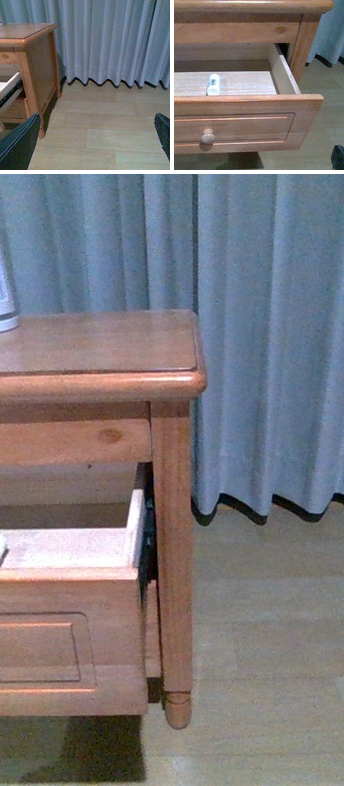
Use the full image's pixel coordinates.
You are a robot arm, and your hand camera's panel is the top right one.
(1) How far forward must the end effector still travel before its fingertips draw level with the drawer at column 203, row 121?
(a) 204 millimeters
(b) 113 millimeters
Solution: a
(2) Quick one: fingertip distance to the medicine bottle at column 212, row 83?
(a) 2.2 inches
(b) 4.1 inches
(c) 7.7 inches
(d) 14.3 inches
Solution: d
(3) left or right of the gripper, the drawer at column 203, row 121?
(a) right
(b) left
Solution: b
